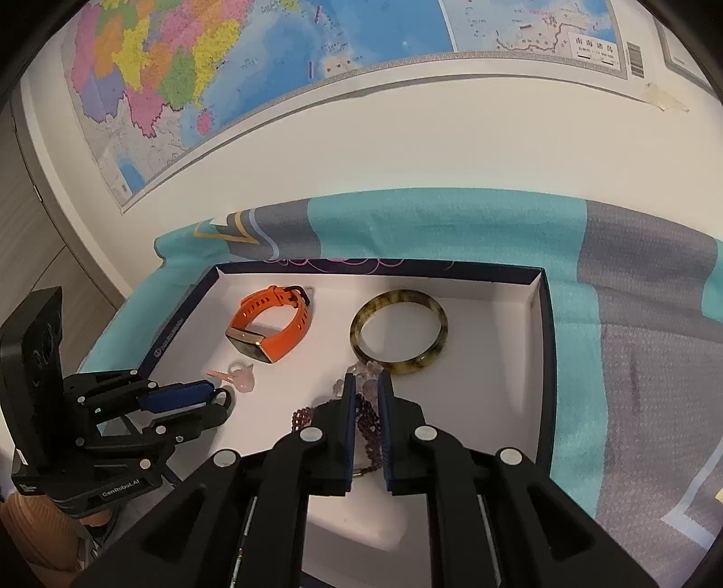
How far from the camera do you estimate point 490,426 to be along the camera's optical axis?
12.1 cm

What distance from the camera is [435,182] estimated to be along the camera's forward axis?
209mm

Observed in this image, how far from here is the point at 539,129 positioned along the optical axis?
137mm

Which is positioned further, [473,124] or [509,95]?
[473,124]

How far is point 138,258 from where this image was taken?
65.8cm

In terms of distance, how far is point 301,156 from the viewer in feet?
0.78

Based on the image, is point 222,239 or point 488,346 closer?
point 488,346

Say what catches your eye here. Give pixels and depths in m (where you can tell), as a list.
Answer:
- pink charm [239,377]: 0.181 m
- purple beaded bracelet [368,420]
- smartwatch [270,324]: 0.215 m
- black ring [222,397]
- bangle [400,332]

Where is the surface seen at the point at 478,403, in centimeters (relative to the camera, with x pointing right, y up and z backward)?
(6.0, -4.7, -13.1)

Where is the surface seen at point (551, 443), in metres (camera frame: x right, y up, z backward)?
(0.074, -0.051, -0.082)

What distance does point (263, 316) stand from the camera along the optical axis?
22.4cm

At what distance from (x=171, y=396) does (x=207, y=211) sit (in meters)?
0.31

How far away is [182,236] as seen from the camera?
39.1 cm

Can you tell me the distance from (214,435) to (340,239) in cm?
20.8

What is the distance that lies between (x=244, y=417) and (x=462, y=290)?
0.549 ft

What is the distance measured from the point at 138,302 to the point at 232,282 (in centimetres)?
26.7

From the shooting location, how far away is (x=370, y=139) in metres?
0.20
